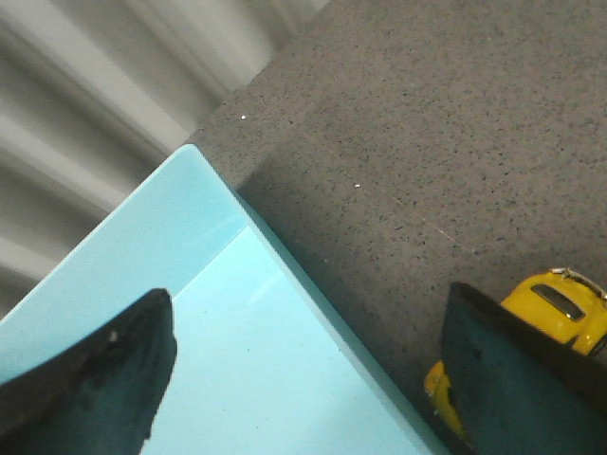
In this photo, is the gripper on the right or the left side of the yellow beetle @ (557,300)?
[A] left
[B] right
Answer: [A] left
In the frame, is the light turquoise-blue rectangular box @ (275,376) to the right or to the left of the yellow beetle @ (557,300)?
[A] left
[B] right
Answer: [A] left
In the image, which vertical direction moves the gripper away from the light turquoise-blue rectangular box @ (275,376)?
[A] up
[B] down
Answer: [A] up
